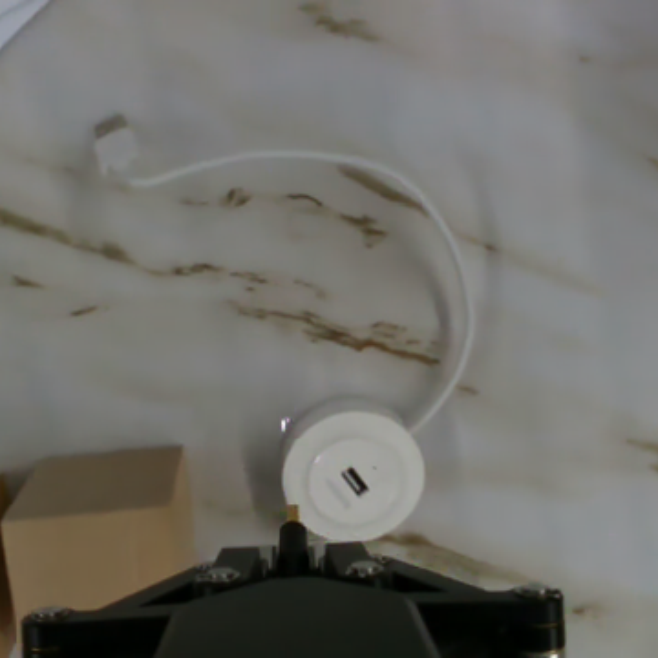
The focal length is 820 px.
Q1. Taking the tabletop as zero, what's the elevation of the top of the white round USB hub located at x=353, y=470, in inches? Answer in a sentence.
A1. The top of the white round USB hub located at x=353, y=470 is 0.8 inches above the tabletop.

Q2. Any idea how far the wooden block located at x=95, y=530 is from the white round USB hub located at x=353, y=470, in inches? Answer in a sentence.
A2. Taking depth into account, the wooden block located at x=95, y=530 and the white round USB hub located at x=353, y=470 are 4.1 inches apart.

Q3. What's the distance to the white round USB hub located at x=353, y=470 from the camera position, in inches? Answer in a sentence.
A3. The photo places the white round USB hub located at x=353, y=470 at a depth of 13.3 inches.

